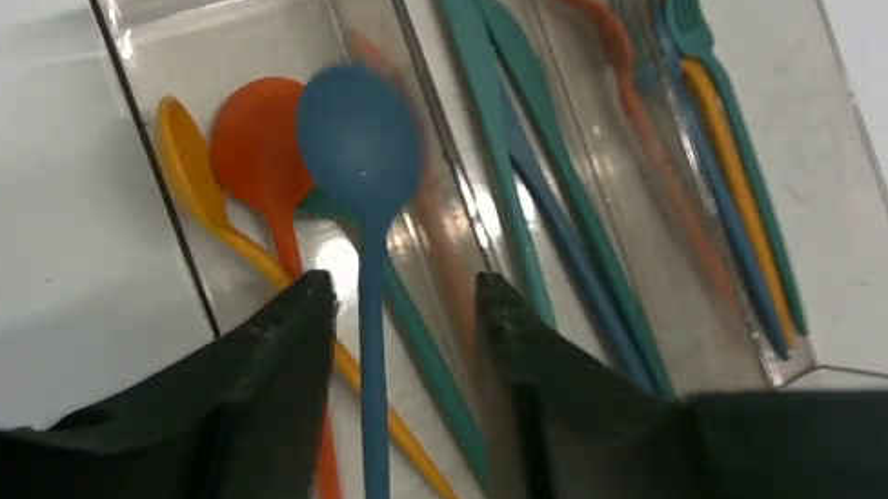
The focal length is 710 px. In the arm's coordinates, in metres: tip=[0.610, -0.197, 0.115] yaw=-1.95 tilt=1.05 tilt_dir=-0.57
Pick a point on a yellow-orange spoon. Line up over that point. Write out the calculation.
Yellow-orange spoon: pixel (190, 152)
Going straight down, the gripper lands at: (319, 294)
Error right in the image ≈ -0.045 m
Error up in the image ≈ 0.041 m
Image right, in the arm's axes = (cos(yaw), sin(yaw)) = (cos(-1.95), sin(-1.95)) = (-0.370, -0.929)
Image up, in the arm's axes = (-sin(yaw), cos(yaw)) = (0.929, -0.370)
Move = error right × image right + error up × image up = -0.045 × (-0.370, -0.929) + 0.041 × (0.929, -0.370) = (0.055, 0.027) m
Target = tip + move = (0.610, -0.197) + (0.055, 0.027) = (0.665, -0.170) m
Distance to move = √(0.055² + 0.027²) = 0.061 m
Lined up before moving (within 0.02 m)? 0.061 ≥ 0.02, so no
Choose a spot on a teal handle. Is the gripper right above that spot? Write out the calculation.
Teal handle: pixel (424, 345)
Going straight down, the gripper lands at: (319, 294)
Error right in the image ≈ 0.037 m
Error up in the image ≈ -0.018 m
Image right, in the arm's axes = (cos(yaw), sin(yaw)) = (cos(-1.95), sin(-1.95)) = (-0.370, -0.929)
Image up, in the arm's axes = (-sin(yaw), cos(yaw)) = (0.929, -0.370)
Move = error right × image right + error up × image up = 0.037 × (-0.370, -0.929) + (-0.018) × (0.929, -0.370) = (-0.030, -0.028) m
Target = tip + move = (0.610, -0.197) + (-0.030, -0.028) = (0.580, -0.225) m
Distance to move = √((-0.030)² + (-0.028)²) = 0.041 m
Lined up (within 0.02 m)? 0.041 ≥ 0.02, so no
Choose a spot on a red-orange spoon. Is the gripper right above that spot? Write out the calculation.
Red-orange spoon: pixel (264, 144)
Going straight down, the gripper lands at: (319, 294)
Error right in the image ≈ -0.022 m
Error up in the image ≈ 0.046 m
Image right, in the arm's axes = (cos(yaw), sin(yaw)) = (cos(-1.95), sin(-1.95)) = (-0.370, -0.929)
Image up, in the arm's axes = (-sin(yaw), cos(yaw)) = (0.929, -0.370)
Move = error right × image right + error up × image up = -0.022 × (-0.370, -0.929) + 0.046 × (0.929, -0.370) = (0.051, 0.003) m
Target = tip + move = (0.610, -0.197) + (0.051, 0.003) = (0.661, -0.194) m
Distance to move = √(0.051² + 0.003²) = 0.051 m
Lined up (within 0.02 m)? 0.051 ≥ 0.02, so no
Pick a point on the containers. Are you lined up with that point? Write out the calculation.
Containers: pixel (807, 126)
Going straight down, the gripper lands at: (319, 294)
Error right in the image ≈ 0.184 m
Error up in the image ≈ 0.065 m
Image right, in the arm's axes = (cos(yaw), sin(yaw)) = (cos(-1.95), sin(-1.95)) = (-0.370, -0.929)
Image up, in the arm's axes = (-sin(yaw), cos(yaw)) = (0.929, -0.370)
Move = error right × image right + error up × image up = 0.184 × (-0.370, -0.929) + 0.065 × (0.929, -0.370) = (-0.008, -0.195) m
Target = tip + move = (0.610, -0.197) + (-0.008, -0.195) = (0.602, -0.392) m
Distance to move = √((-0.008)² + (-0.195)²) = 0.195 m
Lined up (within 0.02 m)? 0.195 ≥ 0.02, so no
